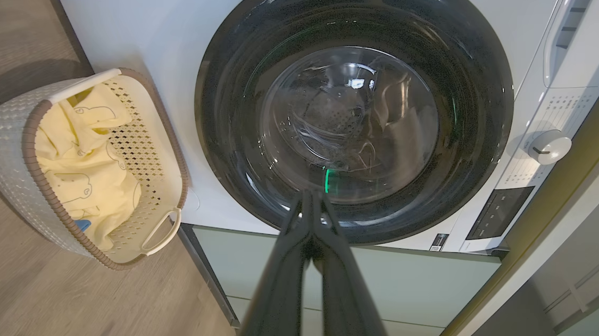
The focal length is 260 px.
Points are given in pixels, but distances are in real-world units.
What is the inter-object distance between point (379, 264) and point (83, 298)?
24.99 inches

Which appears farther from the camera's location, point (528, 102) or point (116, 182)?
point (116, 182)

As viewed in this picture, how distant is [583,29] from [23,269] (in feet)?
2.800

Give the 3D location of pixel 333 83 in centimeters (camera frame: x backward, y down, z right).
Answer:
(-40.8, -13.5, 5.3)

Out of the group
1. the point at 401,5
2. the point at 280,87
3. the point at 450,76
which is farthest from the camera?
the point at 280,87

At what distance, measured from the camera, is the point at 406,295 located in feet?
2.443

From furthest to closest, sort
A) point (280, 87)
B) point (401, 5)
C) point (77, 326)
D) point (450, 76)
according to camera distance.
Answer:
point (77, 326), point (280, 87), point (450, 76), point (401, 5)

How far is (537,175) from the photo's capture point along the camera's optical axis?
426mm

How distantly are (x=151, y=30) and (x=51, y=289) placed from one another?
0.464 m

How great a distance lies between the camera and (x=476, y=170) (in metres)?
0.401

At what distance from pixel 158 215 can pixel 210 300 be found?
2.178ft

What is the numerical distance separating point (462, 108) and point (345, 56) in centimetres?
18.7

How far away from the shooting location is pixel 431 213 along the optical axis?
0.459 metres

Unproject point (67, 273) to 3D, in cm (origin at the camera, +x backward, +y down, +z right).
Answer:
(-47.3, 19.0, -41.5)

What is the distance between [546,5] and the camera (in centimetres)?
27.6

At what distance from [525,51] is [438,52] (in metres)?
0.112

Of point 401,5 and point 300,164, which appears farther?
point 300,164

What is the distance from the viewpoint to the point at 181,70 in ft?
1.396

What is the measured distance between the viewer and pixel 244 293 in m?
0.943

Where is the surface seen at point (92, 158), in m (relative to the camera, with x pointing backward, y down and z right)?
(-0.440, -0.016, -0.345)

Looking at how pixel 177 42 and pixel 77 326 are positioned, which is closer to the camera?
pixel 177 42

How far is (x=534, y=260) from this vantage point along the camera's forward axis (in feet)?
1.769

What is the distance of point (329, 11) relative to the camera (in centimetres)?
31.1
